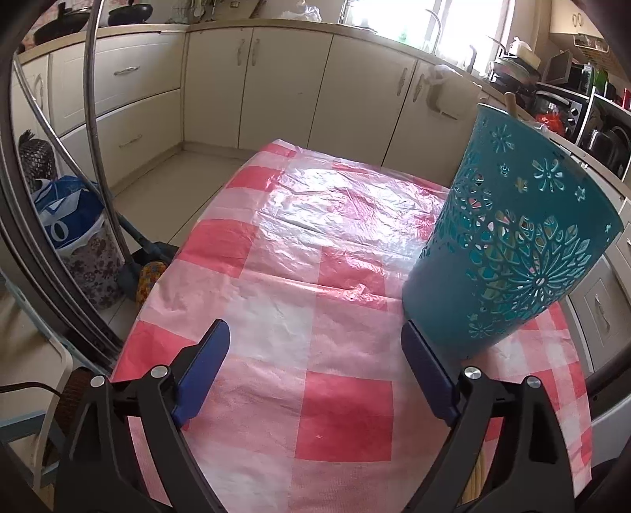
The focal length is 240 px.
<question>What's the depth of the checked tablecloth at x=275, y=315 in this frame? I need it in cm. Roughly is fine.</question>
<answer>15 centimetres</answer>
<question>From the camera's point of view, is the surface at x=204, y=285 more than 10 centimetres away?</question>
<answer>yep</answer>
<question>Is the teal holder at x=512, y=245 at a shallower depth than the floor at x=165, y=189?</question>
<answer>yep</answer>
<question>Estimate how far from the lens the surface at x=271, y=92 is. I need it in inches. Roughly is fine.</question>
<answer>36 inches</answer>
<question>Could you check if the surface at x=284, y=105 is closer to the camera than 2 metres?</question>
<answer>yep</answer>
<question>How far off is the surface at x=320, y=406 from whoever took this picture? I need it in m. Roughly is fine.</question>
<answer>0.12 metres</answer>
